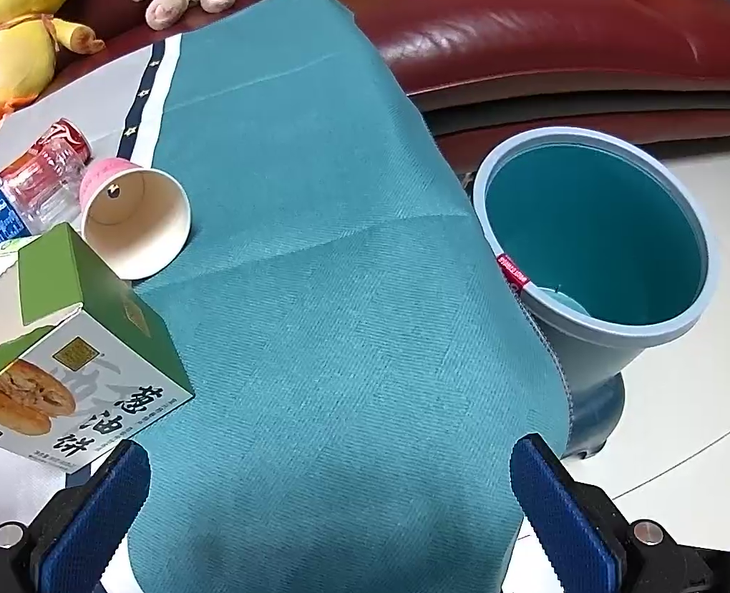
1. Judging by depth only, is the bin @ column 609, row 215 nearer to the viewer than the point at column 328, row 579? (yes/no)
No.
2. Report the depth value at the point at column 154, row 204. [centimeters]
26.1 cm.
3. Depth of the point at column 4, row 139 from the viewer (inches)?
18.7 in.
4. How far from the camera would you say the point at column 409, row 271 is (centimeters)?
24.6 cm.
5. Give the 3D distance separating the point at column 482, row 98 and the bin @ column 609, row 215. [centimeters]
32.1 cm.
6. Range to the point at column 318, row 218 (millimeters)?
276 mm.
